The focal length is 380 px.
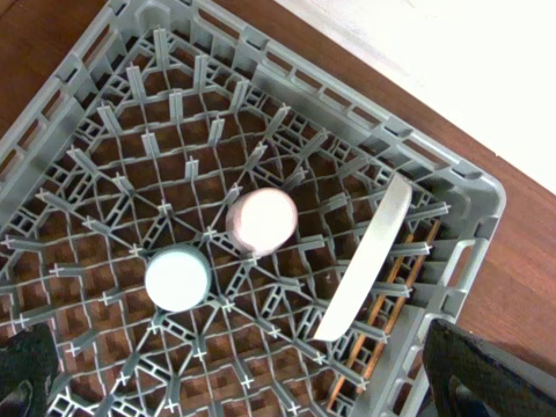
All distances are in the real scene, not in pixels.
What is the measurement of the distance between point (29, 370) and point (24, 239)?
15.41 inches

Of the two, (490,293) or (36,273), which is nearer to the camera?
(36,273)

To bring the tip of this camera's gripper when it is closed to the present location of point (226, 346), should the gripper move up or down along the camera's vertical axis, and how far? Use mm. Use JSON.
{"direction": "down", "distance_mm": 131}

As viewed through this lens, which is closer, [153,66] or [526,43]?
[526,43]

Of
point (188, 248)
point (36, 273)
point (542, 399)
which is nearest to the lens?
point (542, 399)

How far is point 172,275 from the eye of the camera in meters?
0.343

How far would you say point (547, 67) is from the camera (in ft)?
1.412

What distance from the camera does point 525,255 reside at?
0.565 meters

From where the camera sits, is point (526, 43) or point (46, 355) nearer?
point (46, 355)

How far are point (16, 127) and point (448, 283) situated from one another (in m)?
0.493

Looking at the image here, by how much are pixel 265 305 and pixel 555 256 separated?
433 mm

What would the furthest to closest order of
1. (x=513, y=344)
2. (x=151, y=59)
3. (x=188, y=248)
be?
(x=513, y=344)
(x=151, y=59)
(x=188, y=248)

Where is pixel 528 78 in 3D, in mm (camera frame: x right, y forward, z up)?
(283, 452, 148)

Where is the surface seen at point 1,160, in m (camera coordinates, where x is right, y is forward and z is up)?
(-0.259, 0.327, 0.045)

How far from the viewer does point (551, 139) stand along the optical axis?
0.512 meters

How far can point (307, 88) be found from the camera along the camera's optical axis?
1.425ft

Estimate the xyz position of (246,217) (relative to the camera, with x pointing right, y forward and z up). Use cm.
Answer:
(-3.2, 36.8, -0.8)

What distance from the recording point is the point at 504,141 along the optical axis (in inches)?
21.91

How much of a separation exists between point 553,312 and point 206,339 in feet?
1.586

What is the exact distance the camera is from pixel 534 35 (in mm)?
407

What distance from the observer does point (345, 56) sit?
550 mm

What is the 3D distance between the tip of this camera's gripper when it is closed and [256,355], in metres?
0.381

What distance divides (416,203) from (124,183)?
1.231 feet

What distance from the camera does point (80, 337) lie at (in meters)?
0.393

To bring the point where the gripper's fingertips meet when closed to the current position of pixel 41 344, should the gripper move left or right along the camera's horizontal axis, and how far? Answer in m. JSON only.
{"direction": "left", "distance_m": 0.046}

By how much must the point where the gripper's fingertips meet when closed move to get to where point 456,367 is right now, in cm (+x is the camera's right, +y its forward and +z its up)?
(4.9, -0.8, -0.1)

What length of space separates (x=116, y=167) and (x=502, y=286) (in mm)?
540
